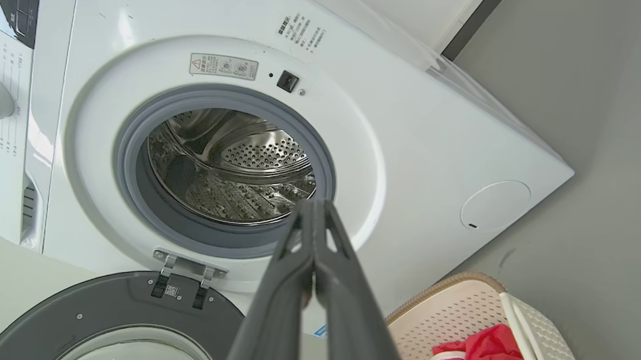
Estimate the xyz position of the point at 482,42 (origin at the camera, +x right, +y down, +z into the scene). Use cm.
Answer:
(43.7, -37.4, 92.5)

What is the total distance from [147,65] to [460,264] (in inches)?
25.52

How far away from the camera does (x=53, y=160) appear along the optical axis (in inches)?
18.57

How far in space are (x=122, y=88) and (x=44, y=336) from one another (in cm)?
39.3

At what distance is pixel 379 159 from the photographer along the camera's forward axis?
497mm

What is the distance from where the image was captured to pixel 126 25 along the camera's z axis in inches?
14.47

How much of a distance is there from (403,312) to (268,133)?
56.1cm

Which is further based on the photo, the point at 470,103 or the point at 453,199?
the point at 453,199

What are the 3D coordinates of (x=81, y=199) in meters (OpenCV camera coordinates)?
(-0.388, 0.031, 0.520)

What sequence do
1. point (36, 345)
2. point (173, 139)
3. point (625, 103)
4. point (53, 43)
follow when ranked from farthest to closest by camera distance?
point (173, 139), point (625, 103), point (36, 345), point (53, 43)

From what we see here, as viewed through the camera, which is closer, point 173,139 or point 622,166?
point 622,166

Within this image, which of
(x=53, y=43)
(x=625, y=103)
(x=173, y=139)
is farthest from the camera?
(x=173, y=139)

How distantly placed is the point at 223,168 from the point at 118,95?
53.3 cm

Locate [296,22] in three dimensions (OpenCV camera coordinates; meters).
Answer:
(-0.027, -0.174, 0.373)

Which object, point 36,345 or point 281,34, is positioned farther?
point 36,345

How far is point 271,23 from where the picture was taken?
1.221 feet

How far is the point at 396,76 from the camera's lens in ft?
1.368

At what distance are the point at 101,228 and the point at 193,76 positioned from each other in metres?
0.334

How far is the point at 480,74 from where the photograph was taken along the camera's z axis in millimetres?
882

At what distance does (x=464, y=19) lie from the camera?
0.926 meters

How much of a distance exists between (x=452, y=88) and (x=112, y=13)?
1.349 feet

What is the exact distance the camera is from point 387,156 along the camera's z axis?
1.597 feet

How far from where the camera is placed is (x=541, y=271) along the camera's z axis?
0.545m
